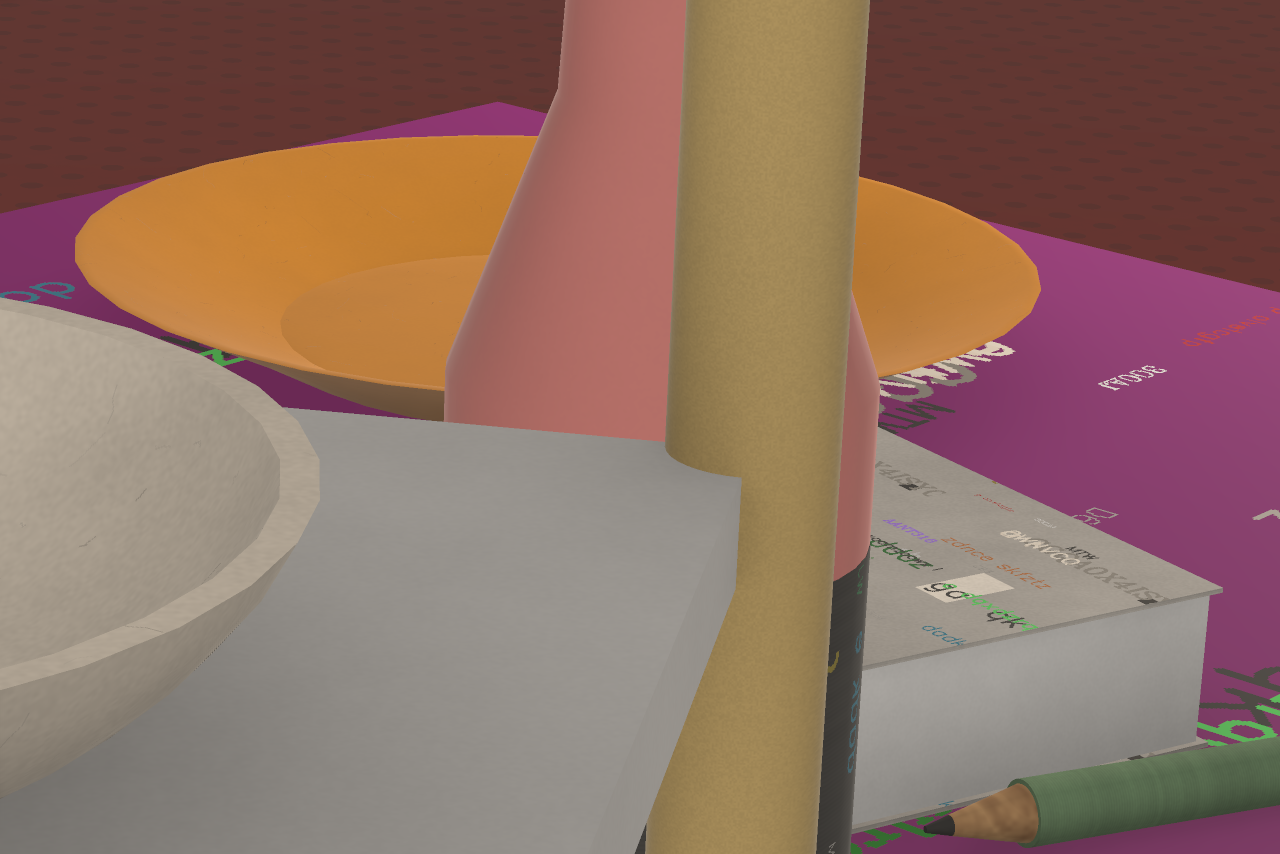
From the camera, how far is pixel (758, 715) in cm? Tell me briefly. Around 37.5 cm.
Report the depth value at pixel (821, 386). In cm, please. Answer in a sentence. The camera is 36.7 cm from pixel (821, 386).
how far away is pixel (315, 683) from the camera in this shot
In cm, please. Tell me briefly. Maybe 31.4 cm.
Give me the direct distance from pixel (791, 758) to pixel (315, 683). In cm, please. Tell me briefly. Close to 7.8 cm.
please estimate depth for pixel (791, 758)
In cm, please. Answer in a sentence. It's roughly 37.8 cm from the lens.
